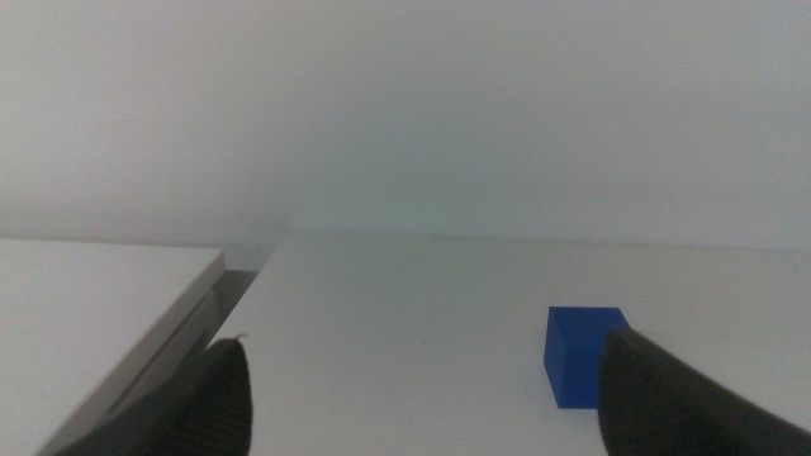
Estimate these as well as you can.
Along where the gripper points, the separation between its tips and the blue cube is 10in.
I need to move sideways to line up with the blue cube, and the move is 5in right.
